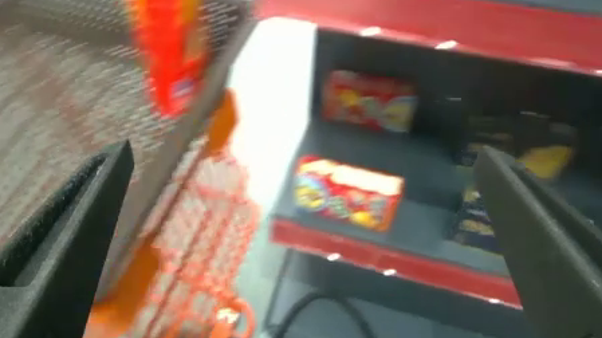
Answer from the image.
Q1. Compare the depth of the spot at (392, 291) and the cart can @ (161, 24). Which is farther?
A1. The spot at (392, 291).

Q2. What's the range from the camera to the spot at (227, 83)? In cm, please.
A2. 36.1 centimeters.

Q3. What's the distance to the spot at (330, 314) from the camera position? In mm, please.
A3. 937 millimeters.

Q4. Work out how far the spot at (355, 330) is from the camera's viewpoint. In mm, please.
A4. 920 millimeters.

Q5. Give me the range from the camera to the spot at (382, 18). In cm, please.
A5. 35.6 centimeters.

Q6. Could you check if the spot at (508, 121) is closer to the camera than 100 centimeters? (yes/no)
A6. Yes.

